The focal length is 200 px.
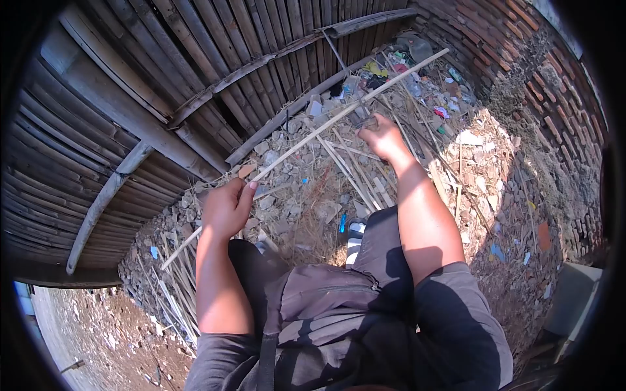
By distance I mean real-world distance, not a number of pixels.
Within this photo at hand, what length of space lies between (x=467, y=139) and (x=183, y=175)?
133.9cm

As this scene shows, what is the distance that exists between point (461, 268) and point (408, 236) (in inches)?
4.59

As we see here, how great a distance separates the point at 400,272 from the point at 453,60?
1314 mm

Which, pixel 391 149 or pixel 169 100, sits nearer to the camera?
pixel 391 149

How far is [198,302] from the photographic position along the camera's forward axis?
0.924 ft

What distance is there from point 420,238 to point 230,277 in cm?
33.4

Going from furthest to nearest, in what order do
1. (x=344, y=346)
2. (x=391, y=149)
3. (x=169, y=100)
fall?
(x=169, y=100) → (x=391, y=149) → (x=344, y=346)

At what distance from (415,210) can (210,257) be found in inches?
14.14

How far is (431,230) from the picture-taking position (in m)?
0.288

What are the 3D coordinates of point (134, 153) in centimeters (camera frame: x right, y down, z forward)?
(-52.8, -11.6, 42.0)

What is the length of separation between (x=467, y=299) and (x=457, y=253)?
0.326 ft

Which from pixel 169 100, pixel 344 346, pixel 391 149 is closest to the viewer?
pixel 344 346

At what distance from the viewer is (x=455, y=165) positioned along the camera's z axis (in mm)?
773

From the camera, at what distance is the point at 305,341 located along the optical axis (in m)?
0.274

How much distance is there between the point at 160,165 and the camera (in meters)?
0.571

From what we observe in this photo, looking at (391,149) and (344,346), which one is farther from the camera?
(391,149)

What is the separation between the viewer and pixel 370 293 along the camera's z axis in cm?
33.0

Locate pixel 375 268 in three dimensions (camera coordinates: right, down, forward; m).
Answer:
(0.136, 0.159, 0.384)

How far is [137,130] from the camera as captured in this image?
0.389 meters

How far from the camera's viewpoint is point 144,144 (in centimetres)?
43.0

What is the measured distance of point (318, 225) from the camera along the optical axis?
2.463 ft

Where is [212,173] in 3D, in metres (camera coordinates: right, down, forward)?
(-0.388, -0.077, 0.732)
